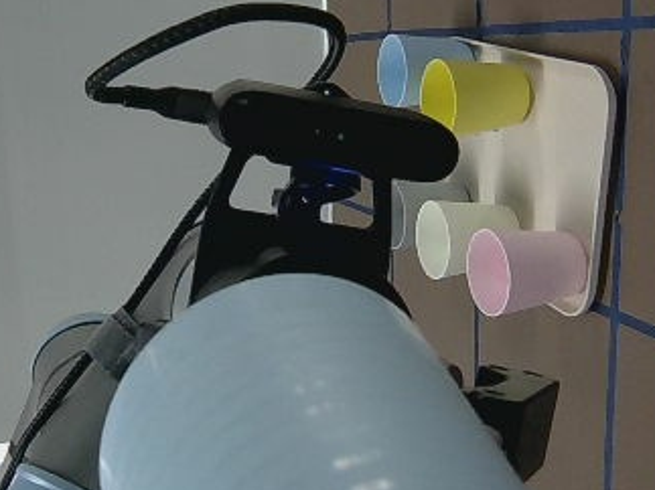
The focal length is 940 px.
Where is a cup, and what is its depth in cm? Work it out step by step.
Pixel: (518, 268)
Endpoints: (467, 272), (587, 272)
Size in pixels = 587 - 467 = 120 px
True size ≈ 10.5 cm
Distance from the camera = focal length × true size / size in pixels = 940 × 10.5 / 120 = 82.2 cm
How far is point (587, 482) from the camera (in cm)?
85.9
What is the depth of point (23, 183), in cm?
212.4
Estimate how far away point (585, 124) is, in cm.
80.3
